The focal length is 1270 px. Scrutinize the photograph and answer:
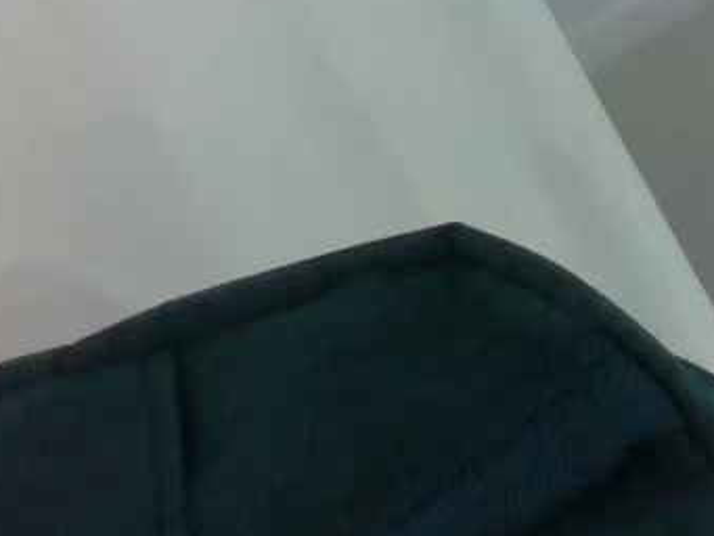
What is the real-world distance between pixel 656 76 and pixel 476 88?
2.623 ft

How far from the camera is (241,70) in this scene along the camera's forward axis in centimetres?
53.4

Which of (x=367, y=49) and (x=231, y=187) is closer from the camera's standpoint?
(x=231, y=187)

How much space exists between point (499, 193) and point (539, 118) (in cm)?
11.2

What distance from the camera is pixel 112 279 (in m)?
0.417

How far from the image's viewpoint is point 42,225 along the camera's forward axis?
1.324ft

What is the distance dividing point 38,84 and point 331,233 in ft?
0.483

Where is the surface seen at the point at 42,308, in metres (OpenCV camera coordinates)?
(-0.093, 0.012, 0.388)

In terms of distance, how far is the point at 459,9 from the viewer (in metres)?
0.751

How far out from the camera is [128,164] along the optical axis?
1.473 ft

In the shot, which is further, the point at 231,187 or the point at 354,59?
the point at 354,59

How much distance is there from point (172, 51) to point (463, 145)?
0.711 feet

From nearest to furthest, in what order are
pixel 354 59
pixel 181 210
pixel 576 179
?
1. pixel 181 210
2. pixel 354 59
3. pixel 576 179

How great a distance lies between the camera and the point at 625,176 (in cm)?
85.4

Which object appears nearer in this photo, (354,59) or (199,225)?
(199,225)

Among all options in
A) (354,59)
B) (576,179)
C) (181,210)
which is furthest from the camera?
(576,179)

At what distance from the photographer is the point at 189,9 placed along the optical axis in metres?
0.523

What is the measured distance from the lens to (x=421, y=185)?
2.019 ft

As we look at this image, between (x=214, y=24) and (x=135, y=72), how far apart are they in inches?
2.71

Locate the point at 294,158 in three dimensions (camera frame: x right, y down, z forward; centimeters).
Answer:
(-2.6, -4.6, 53.5)

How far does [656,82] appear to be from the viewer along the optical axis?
1460 mm

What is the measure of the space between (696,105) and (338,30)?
91.6 centimetres

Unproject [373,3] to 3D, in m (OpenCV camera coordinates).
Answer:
(0.009, -0.139, 0.662)
